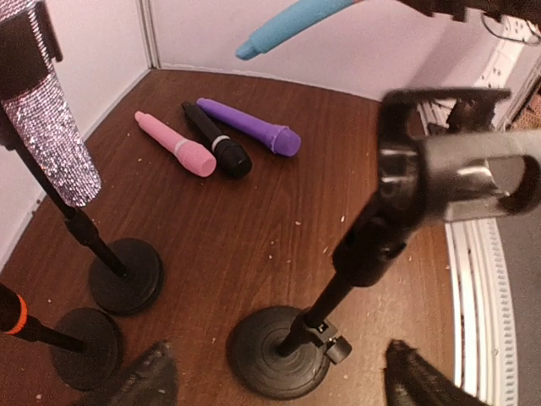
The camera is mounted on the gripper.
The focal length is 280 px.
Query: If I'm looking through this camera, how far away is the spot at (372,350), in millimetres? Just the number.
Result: 309
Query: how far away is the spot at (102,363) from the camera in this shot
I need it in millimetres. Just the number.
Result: 258
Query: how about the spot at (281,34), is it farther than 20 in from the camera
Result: No
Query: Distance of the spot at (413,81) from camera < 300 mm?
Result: No
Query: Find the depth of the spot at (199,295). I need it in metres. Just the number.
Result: 0.337
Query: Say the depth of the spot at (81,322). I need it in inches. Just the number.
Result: 11.0
